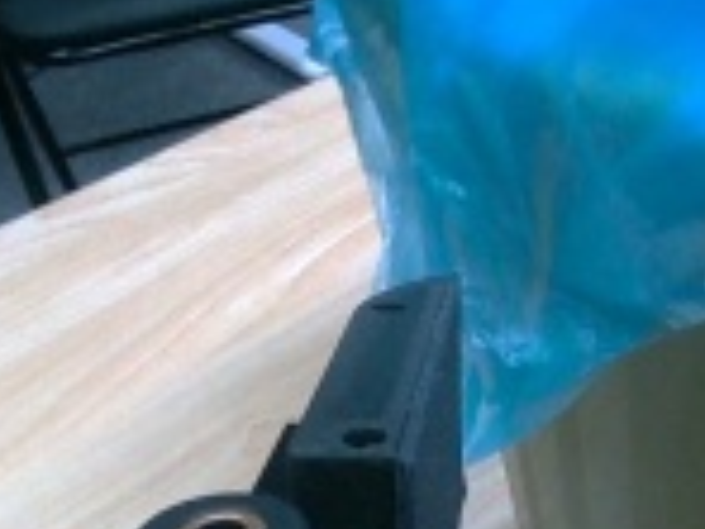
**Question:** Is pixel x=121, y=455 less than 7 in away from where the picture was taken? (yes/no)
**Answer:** no

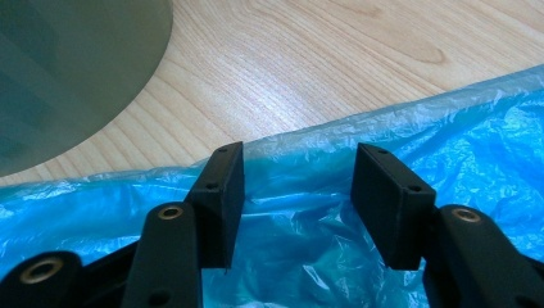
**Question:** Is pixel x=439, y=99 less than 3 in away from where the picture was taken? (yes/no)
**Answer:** no

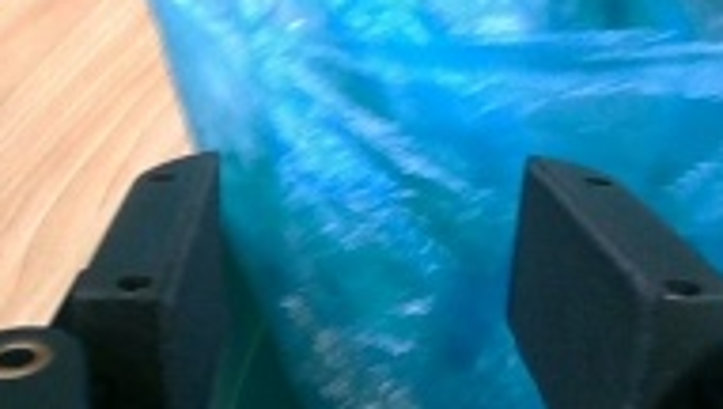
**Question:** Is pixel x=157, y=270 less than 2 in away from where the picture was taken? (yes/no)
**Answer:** no

